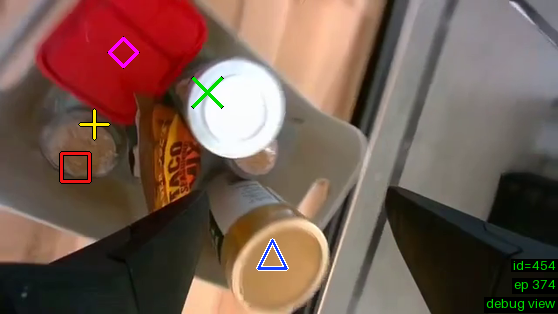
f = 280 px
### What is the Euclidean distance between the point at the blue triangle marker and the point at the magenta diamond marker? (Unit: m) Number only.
0.119

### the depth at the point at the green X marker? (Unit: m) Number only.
0.121

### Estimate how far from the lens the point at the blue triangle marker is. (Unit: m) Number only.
0.148

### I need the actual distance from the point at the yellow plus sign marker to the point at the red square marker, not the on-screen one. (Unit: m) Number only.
0.024

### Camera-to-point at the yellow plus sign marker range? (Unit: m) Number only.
0.145

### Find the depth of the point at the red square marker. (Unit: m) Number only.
0.145

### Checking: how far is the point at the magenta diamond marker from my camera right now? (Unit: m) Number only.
0.124

